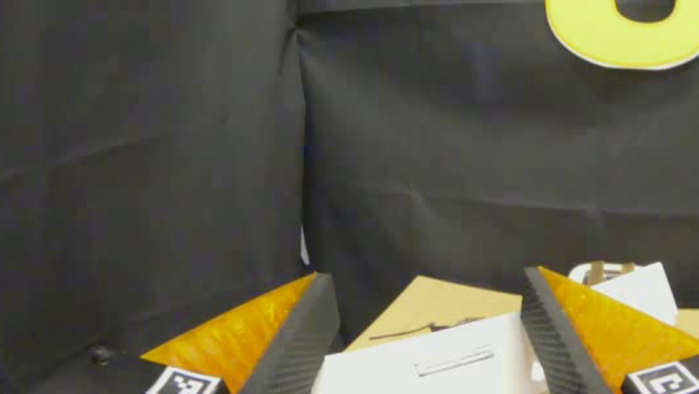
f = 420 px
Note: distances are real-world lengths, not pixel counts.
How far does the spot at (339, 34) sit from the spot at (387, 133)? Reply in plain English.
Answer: The distance is about 255 mm.
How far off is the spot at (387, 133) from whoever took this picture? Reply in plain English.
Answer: About 805 mm.
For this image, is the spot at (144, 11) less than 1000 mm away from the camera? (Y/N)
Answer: Y
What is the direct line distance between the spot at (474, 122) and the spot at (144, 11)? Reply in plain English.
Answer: 627 mm
